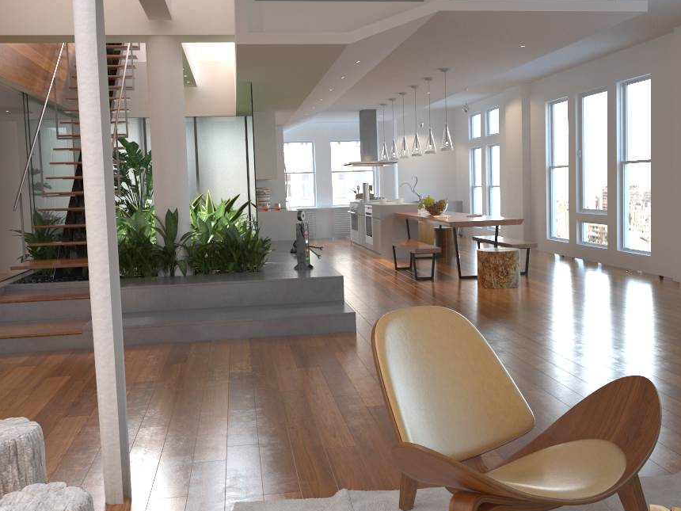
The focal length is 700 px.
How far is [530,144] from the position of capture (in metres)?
11.4

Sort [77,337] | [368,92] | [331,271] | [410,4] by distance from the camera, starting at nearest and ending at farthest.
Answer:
[77,337], [410,4], [331,271], [368,92]

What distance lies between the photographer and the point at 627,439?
6.73ft

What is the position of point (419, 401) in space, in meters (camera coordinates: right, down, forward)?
(0.25, 0.46, 2.23)

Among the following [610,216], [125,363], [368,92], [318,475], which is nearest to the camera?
[318,475]

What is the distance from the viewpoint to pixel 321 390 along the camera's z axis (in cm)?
403

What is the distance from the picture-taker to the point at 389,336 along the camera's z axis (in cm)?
228

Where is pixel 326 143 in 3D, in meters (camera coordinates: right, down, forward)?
(-0.31, -2.46, 15.43)

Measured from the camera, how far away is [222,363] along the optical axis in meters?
4.73

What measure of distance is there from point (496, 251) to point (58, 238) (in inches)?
190

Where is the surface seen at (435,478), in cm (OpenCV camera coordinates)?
(25, 58, 186)

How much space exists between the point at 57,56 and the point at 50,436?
654 cm

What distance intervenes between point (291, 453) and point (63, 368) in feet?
7.57

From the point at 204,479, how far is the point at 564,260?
8.00 m

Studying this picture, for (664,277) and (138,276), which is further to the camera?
(664,277)

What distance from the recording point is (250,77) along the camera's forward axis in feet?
22.9

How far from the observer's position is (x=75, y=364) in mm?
4844

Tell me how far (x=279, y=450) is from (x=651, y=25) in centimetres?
630

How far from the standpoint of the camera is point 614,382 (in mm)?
2277

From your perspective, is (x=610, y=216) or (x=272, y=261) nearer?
(x=272, y=261)

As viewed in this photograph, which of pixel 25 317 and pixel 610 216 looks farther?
pixel 610 216

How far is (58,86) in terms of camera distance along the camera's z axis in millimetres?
8609

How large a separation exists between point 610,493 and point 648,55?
7476 millimetres
